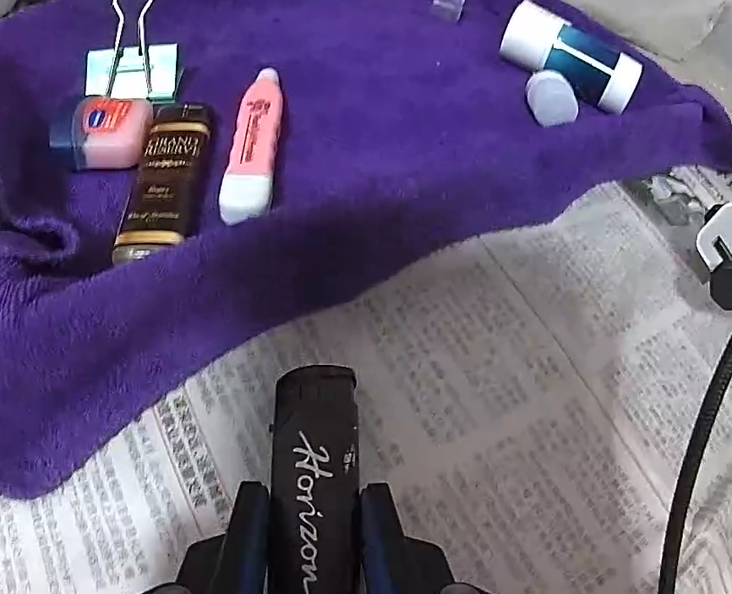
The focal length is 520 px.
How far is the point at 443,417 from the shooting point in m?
0.14

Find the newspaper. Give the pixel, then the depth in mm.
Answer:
(532, 372), 155 mm

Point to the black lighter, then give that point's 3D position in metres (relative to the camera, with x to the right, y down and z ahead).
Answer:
(313,525), at (-0.011, 0.051, 0.107)

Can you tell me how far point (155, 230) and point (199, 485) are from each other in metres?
0.08

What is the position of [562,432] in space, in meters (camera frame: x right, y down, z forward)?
(0.060, 0.039, 0.144)

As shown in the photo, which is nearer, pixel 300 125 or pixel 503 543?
pixel 503 543

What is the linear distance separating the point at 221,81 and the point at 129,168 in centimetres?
6.8

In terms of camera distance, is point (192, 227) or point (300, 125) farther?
point (300, 125)

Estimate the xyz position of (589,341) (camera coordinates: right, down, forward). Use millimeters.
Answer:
(77, 13, 167)

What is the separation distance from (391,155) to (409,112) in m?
0.03

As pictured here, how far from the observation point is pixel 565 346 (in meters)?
0.16

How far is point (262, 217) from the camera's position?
0.12 meters

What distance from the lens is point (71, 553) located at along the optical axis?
10.1 centimetres

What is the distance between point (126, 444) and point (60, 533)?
0.099 feet

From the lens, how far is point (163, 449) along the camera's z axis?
12.3 cm

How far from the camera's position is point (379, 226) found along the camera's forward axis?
0.473 feet

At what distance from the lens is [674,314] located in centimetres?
18.4

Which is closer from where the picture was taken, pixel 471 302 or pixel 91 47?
pixel 471 302

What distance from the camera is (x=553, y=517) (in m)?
0.13
